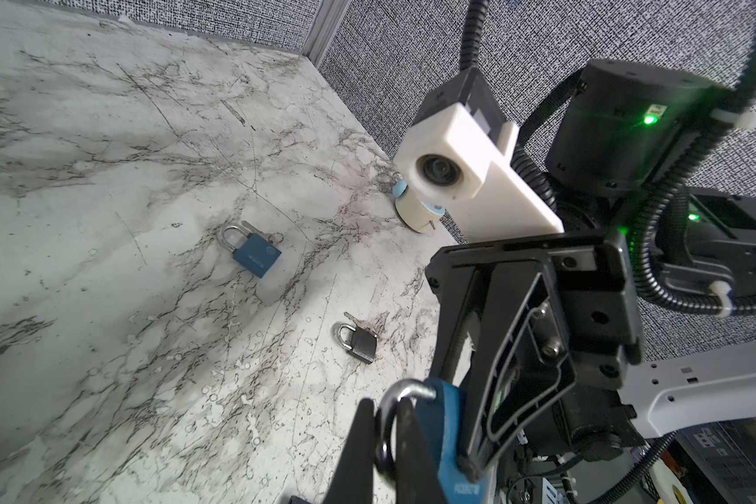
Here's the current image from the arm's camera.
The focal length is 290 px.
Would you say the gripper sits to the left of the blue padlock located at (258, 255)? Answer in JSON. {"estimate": false}
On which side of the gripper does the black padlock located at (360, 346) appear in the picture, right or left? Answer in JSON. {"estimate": "left"}
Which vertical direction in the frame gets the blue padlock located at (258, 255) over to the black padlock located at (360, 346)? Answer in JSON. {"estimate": "down"}
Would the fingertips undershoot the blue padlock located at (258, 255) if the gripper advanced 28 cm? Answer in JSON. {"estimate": false}
